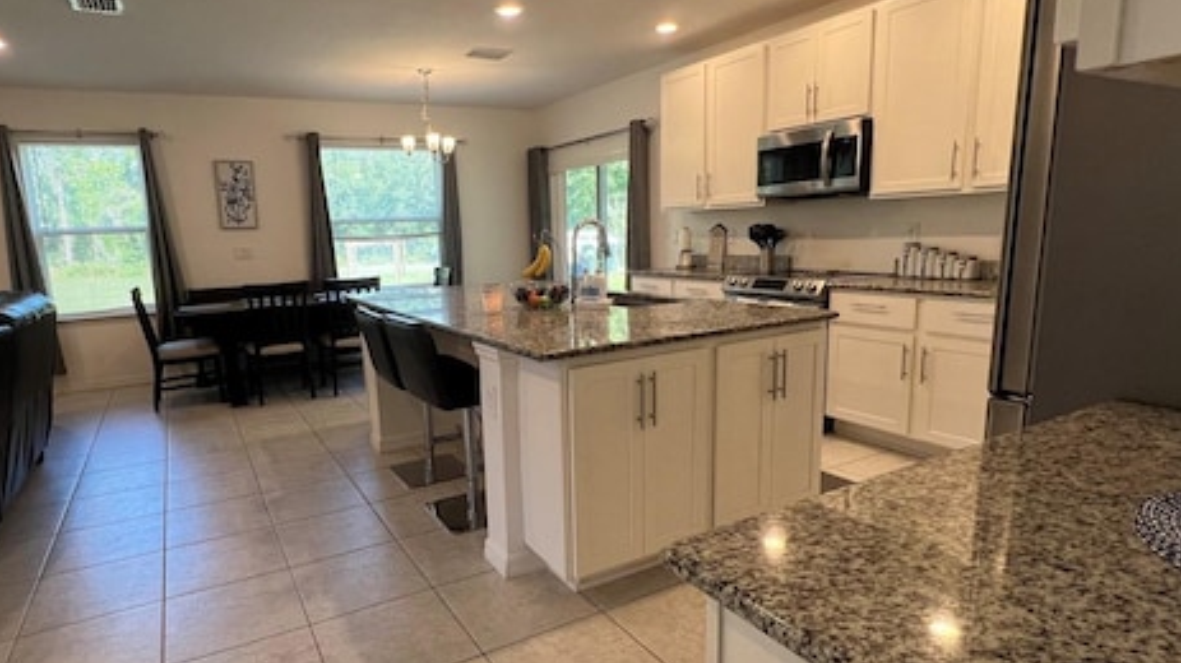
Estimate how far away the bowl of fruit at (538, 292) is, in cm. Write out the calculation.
Opposite edges: (513, 292), (569, 298)
Physical size ≈ 24.8 cm
Apparent size = √((569 − 513)² + (298 − 292)²) = 56 px
Focal length ≈ 670 px
Distance = focal length × physical size ÷ apparent size = 670 × 24.8 ÷ 56 = 296.7 cm
